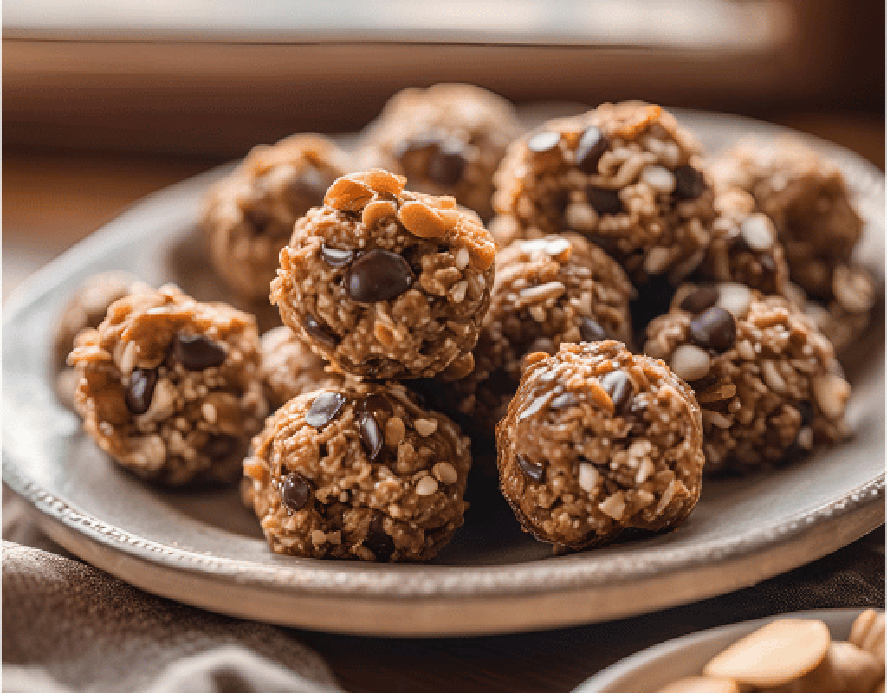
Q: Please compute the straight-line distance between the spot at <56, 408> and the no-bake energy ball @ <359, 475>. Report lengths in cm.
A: 8.9 centimeters
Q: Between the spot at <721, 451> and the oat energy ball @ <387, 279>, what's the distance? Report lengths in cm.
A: 7.8 centimeters
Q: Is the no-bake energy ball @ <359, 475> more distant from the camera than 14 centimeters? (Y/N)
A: Y
